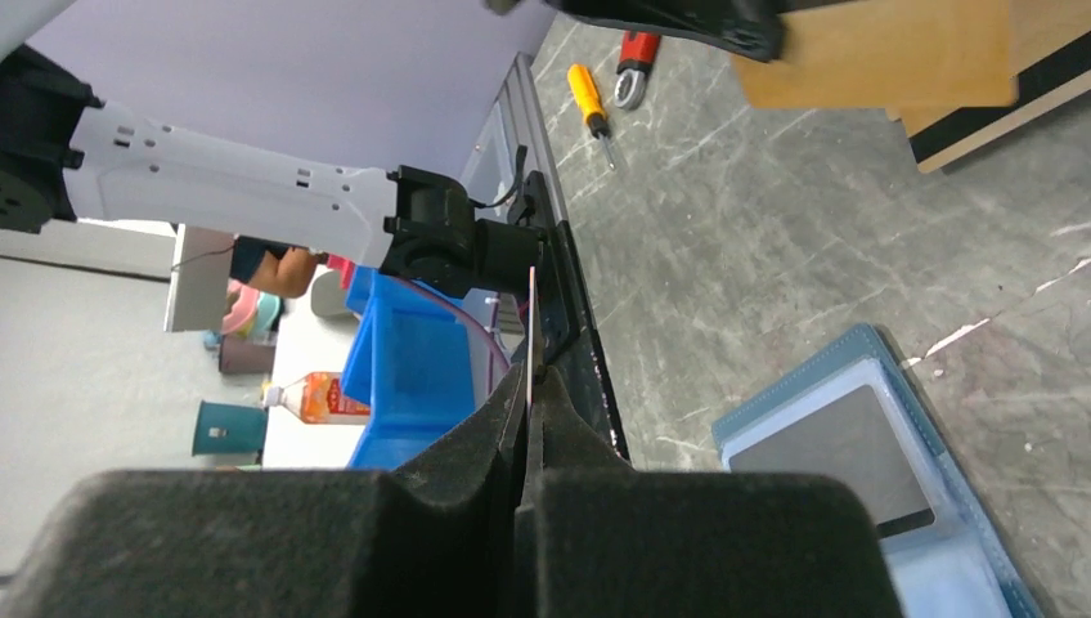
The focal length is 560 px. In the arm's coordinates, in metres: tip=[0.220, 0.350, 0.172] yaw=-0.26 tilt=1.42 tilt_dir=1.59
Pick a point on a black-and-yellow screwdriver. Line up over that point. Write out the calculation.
Black-and-yellow screwdriver: pixel (584, 93)
Going straight down, the gripper lands at: (874, 423)
Offset right in the image ≈ -0.184 m
Offset up in the image ≈ 0.307 m
Image right, in the arm's axes = (cos(yaw), sin(yaw)) = (cos(-0.26), sin(-0.26)) = (0.966, -0.257)
Image up, in the arm's axes = (-sin(yaw), cos(yaw)) = (0.257, 0.966)
Move = offset right * image right + offset up * image up = -0.184 * (0.966, -0.257) + 0.307 * (0.257, 0.966) = (-0.099, 0.344) m
Target = tip + move = (0.220, 0.350) + (-0.099, 0.344) = (0.121, 0.694) m
Length of the move = sqrt((-0.099)^2 + 0.344^2) = 0.358 m
Lined up already (within 0.02 m)? 0.358 >= 0.02, so no
